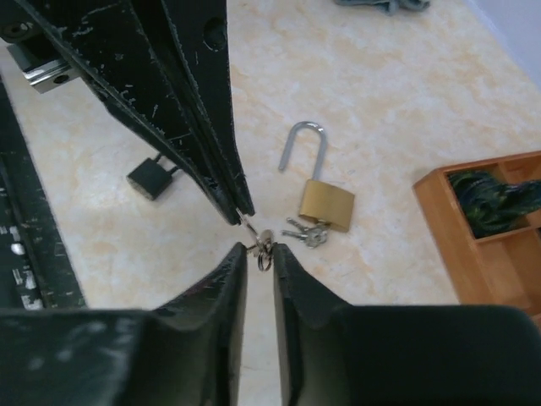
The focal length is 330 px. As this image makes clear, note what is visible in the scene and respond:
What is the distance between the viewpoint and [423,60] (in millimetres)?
498

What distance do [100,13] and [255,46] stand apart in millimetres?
406

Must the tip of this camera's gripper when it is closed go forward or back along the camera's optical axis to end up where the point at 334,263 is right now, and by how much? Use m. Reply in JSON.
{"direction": "forward", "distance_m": 0.202}

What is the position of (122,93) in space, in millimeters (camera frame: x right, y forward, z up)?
(-41, 91, 31)

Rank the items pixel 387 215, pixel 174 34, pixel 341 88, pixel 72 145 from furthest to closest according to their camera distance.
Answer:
pixel 341 88, pixel 387 215, pixel 72 145, pixel 174 34

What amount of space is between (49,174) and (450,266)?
43.6cm

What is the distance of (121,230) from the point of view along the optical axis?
322 mm

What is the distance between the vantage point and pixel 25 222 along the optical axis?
311 millimetres

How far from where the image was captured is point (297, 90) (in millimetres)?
429

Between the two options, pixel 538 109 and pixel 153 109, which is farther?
pixel 538 109

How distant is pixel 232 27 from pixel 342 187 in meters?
0.267

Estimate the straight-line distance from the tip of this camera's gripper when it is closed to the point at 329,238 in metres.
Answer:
0.223

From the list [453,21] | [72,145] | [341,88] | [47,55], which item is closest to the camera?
[47,55]

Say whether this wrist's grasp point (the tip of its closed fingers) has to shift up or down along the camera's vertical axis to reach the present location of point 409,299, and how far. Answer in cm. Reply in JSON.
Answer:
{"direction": "down", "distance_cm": 8.0}

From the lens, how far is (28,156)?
0.334 meters

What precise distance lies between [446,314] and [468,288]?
0.374 meters

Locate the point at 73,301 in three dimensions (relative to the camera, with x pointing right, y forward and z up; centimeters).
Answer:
(-17.6, 29.4, -8.6)

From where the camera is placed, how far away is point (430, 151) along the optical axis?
43.4cm

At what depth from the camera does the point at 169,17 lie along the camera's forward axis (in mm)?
84

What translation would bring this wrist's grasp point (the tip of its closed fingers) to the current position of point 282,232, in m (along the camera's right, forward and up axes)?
(0.017, 0.203, -0.008)

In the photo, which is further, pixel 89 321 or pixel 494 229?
pixel 494 229

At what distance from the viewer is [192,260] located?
32.4cm

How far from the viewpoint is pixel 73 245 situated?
308mm

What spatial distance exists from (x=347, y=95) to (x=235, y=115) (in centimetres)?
15.7

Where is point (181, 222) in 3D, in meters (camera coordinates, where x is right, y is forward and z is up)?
(-0.090, 0.336, -0.017)

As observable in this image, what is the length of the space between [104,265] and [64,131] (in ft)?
0.504

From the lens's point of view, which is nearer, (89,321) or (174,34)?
(89,321)
